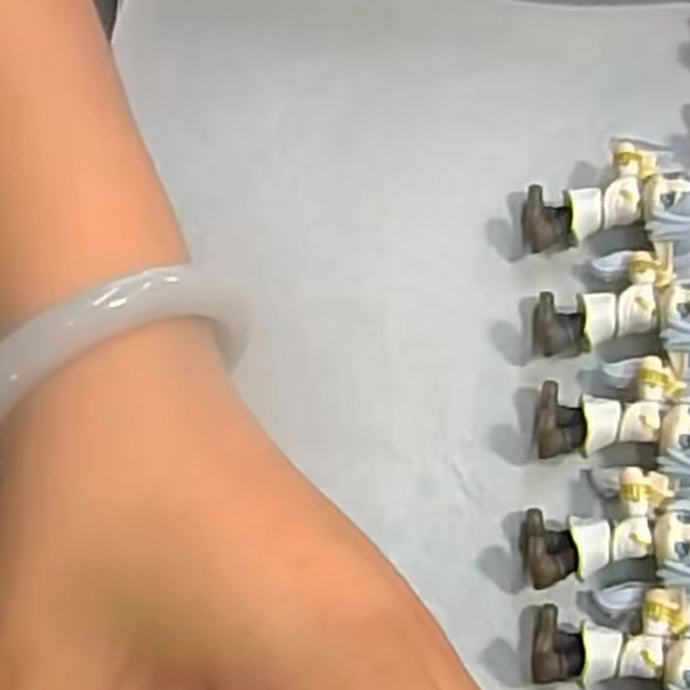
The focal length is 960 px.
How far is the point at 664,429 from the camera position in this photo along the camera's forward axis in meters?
0.299

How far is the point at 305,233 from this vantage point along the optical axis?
13.14 inches

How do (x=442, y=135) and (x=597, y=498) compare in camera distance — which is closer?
(x=597, y=498)

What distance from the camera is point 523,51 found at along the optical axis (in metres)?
0.370

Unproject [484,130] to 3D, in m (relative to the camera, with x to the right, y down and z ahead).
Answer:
(0.050, -0.076, 0.356)

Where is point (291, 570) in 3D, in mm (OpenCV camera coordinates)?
(-8, 34, 142)

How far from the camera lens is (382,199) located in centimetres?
34.2

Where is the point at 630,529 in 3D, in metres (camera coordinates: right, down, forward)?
(0.088, 0.057, 0.289)

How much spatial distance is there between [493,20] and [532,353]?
130mm

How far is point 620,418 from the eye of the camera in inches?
11.93

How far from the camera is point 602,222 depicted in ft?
1.082

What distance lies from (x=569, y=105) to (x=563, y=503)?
147 millimetres

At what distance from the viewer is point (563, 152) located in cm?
35.6

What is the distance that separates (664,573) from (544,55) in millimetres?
197

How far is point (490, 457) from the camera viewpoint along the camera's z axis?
0.319 meters

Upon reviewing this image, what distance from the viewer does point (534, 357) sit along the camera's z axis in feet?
1.089

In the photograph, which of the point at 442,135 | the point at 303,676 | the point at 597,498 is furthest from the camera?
the point at 442,135

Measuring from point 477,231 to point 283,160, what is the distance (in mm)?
72

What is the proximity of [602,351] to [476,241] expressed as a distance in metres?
0.059

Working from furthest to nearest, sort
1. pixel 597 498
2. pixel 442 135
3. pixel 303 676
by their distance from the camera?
pixel 442 135 → pixel 597 498 → pixel 303 676

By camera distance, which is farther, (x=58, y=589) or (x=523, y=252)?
(x=523, y=252)

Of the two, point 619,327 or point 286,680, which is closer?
point 286,680
